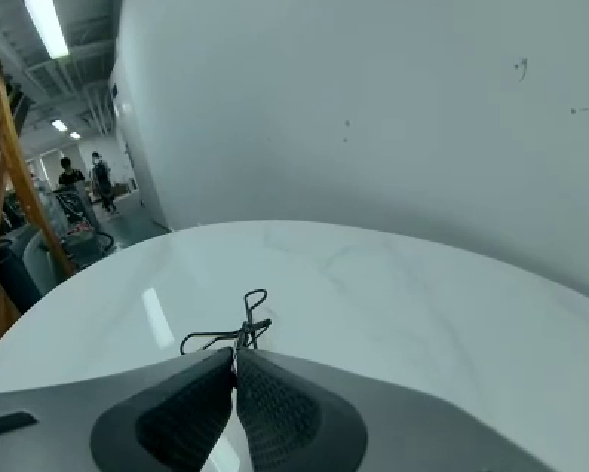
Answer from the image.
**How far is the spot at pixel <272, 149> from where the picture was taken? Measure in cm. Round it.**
I'd estimate 53 centimeters.

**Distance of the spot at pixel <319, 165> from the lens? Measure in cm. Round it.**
I'd say 45 centimeters.

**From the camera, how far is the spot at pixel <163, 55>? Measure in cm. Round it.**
75 centimeters, roughly.

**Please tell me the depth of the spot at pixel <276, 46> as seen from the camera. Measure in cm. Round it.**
I'd estimate 38 centimeters.

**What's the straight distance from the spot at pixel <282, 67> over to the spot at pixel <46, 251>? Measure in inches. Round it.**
It comes to 86 inches.

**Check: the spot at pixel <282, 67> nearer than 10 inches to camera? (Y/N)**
N

